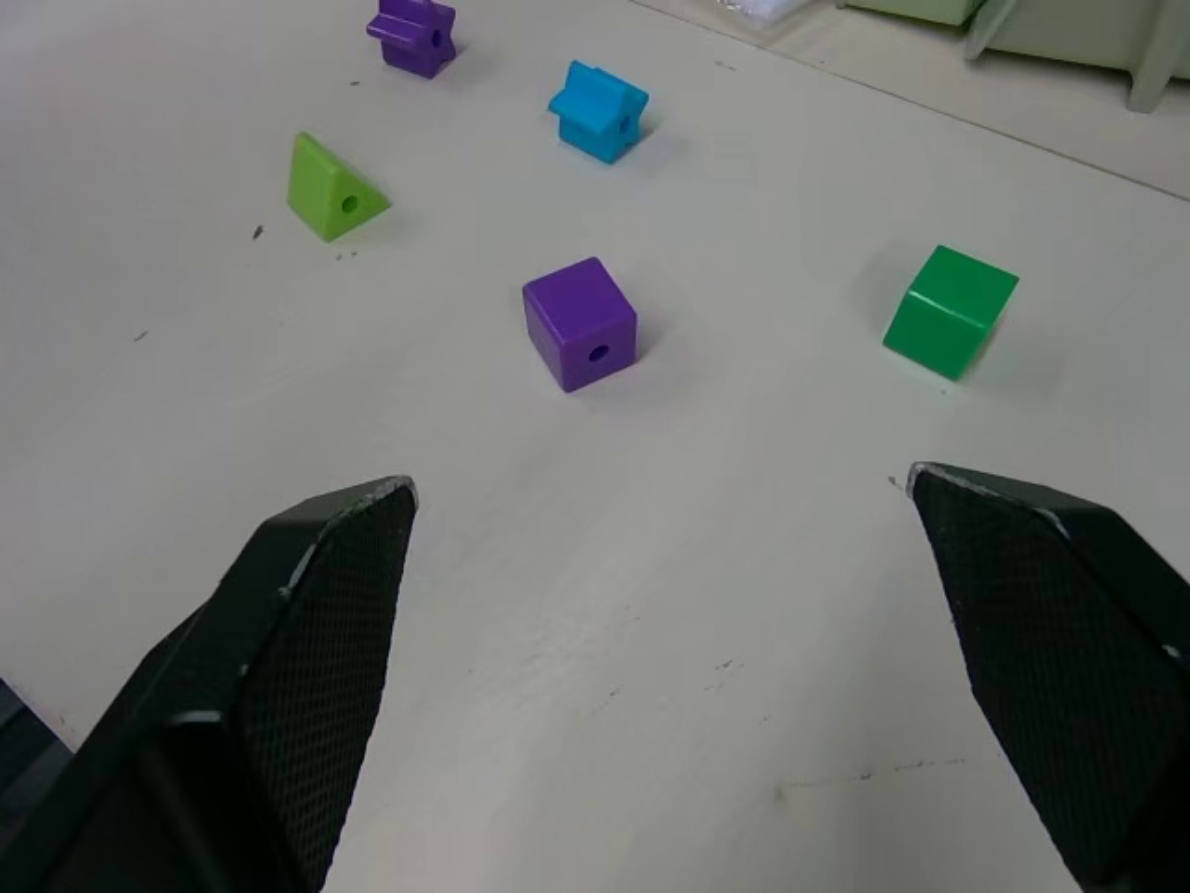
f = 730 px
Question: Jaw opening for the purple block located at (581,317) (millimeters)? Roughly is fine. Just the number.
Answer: 34

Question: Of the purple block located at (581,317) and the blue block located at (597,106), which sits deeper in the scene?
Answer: blue block

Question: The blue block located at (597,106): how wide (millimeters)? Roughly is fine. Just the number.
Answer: 38

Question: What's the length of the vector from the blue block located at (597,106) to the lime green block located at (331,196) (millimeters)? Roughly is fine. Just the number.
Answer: 114

